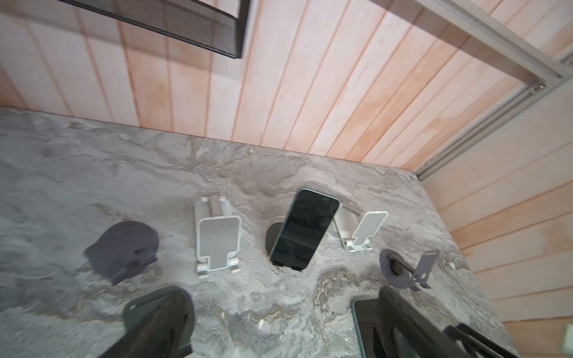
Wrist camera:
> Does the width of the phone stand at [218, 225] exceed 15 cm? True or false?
False
